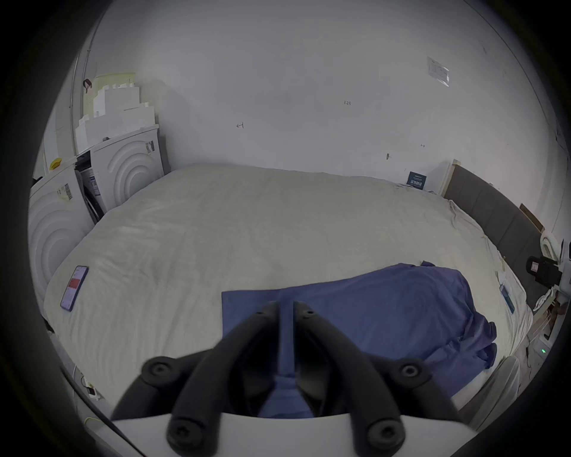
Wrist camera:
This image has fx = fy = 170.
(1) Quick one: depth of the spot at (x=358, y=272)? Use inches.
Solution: 15.0 inches or so.
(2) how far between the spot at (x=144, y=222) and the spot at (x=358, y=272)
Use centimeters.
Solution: Estimated: 69.9 centimeters.
